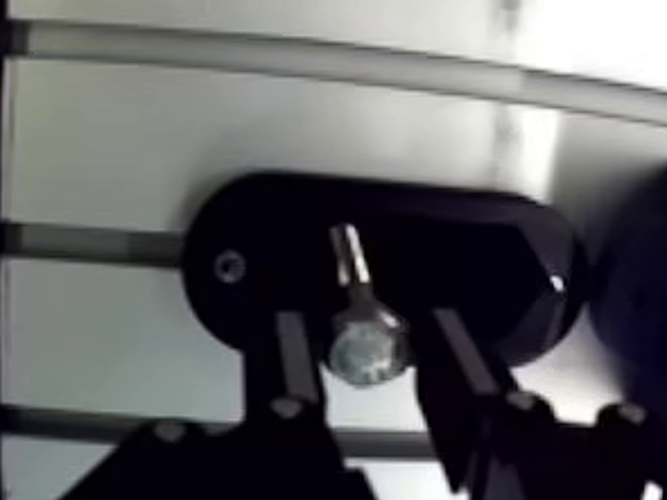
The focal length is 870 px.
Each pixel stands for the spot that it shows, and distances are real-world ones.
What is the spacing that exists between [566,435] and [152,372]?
119mm

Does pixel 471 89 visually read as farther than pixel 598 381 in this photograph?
No

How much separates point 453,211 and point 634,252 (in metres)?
0.054

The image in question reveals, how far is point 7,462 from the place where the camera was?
0.218 meters

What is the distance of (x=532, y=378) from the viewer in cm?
23.5

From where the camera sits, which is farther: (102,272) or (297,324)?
(102,272)

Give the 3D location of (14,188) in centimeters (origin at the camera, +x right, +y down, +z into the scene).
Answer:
(-7.7, -1.5, 20.1)

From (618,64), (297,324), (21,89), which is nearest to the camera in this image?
(297,324)

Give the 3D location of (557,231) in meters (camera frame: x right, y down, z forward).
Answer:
(0.057, -0.005, 0.218)

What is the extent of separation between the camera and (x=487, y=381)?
0.152 m

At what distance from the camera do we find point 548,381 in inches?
9.32

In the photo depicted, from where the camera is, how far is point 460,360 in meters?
0.159

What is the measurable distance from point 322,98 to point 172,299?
6.2cm

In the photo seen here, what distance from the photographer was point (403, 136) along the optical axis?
0.214 meters

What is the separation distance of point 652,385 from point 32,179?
17.3 centimetres

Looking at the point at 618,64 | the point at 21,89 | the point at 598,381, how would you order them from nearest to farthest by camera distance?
the point at 21,89, the point at 618,64, the point at 598,381

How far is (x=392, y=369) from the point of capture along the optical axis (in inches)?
6.73

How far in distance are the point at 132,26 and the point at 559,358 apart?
144 millimetres

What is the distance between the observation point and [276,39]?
8.07 inches

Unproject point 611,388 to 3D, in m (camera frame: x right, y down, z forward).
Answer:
(0.081, 0.039, 0.241)

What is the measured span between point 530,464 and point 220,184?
116 mm

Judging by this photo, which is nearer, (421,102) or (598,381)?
(421,102)

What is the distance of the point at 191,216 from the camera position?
210mm
